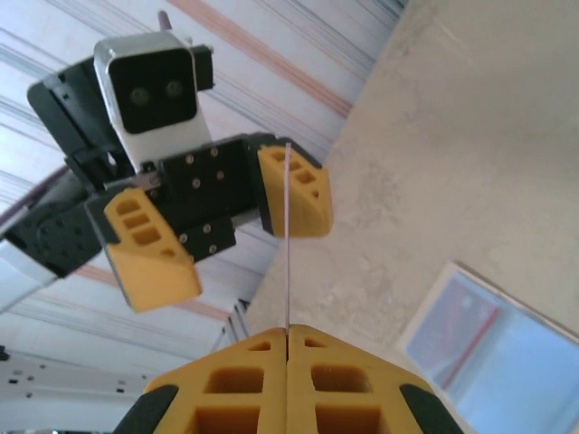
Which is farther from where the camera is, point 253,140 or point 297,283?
point 297,283

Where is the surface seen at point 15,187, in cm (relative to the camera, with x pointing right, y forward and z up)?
(-46.5, 60.4, 4.7)

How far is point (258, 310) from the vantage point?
0.687 metres

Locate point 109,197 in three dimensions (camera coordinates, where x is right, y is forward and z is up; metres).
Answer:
(-0.088, 0.175, 0.009)

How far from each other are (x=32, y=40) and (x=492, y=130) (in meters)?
0.675

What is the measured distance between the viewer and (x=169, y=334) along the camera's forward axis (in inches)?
30.01

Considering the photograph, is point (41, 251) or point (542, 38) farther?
point (542, 38)

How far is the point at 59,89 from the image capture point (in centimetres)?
23.0

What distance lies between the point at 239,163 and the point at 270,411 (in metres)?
0.180

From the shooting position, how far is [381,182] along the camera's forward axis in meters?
0.518

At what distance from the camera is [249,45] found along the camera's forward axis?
664mm

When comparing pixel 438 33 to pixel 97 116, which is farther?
pixel 438 33

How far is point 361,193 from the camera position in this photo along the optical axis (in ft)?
1.799

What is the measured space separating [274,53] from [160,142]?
55.2 cm

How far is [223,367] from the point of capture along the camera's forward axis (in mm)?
72

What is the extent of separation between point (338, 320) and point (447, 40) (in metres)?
0.434

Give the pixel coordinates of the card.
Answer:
[288, 235]

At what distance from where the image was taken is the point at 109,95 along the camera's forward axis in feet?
0.575
